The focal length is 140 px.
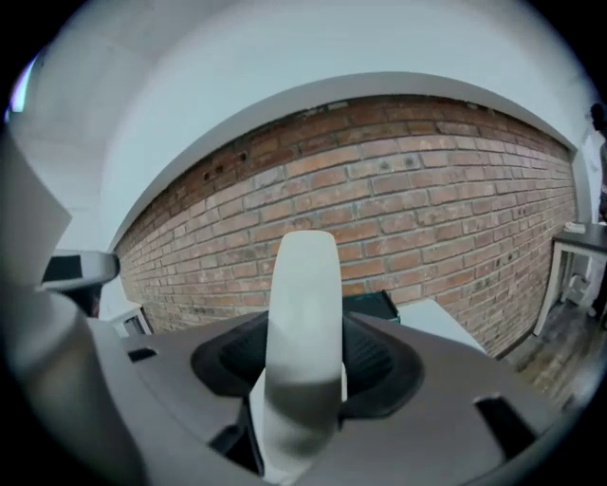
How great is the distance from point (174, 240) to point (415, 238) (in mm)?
1071

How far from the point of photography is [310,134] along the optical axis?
40.4cm

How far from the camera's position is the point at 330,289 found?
9.2 centimetres

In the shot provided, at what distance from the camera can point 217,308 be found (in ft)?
1.926

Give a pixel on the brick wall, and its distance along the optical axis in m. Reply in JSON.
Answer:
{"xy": [427, 199], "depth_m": 0.359}

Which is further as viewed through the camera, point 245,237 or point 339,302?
point 245,237

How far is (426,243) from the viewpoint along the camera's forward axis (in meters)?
0.377

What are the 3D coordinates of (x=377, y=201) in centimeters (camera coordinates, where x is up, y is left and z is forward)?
(12.2, -21.6, 39.5)

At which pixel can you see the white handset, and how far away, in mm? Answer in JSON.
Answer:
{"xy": [303, 304], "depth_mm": 87}

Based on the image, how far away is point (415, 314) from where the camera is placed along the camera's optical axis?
0.348 metres

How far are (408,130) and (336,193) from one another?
1.093 ft

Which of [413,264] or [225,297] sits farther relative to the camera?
[225,297]

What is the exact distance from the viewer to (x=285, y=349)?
77 mm

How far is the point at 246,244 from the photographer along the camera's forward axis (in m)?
0.505

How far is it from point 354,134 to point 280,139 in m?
0.246

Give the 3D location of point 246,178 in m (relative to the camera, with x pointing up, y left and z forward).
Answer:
(0.230, 0.216, 0.472)

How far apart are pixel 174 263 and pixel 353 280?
90.0 centimetres

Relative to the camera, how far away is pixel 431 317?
0.308m

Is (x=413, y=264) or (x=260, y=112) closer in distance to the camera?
(x=260, y=112)
